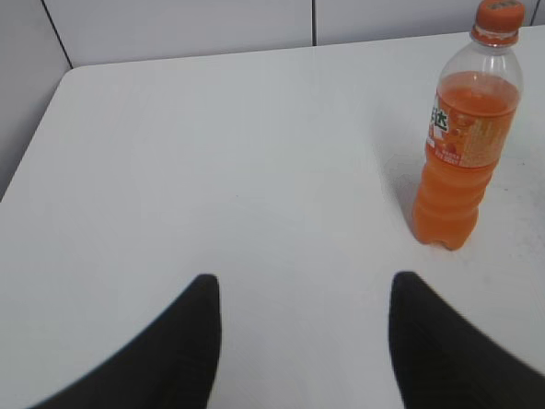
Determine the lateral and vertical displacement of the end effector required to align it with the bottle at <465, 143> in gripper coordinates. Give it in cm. 12.6 centimetres to the right, 2.8 centimetres down.
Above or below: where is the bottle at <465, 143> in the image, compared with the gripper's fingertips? Above.
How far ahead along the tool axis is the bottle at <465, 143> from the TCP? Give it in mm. 235 millimetres.
